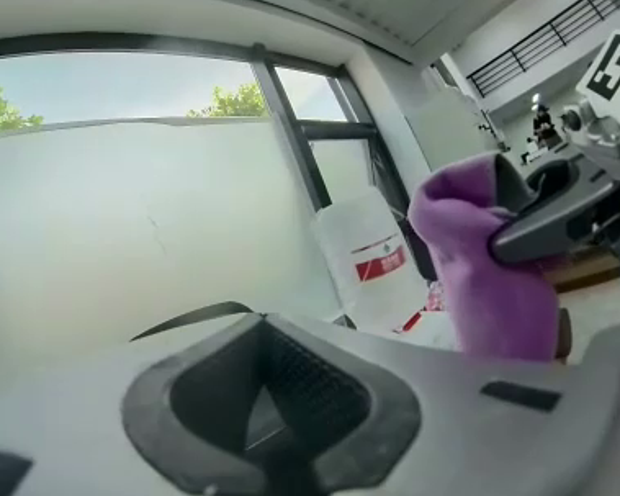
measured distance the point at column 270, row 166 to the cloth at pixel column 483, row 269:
1.2 m.
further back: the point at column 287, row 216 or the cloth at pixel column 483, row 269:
The point at column 287, row 216.
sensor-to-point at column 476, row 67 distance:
5.2 m.
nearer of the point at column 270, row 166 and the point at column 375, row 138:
The point at column 270, row 166.
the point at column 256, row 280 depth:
1.1 m.
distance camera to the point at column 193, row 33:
1.0 m.
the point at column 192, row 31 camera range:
1.0 m.
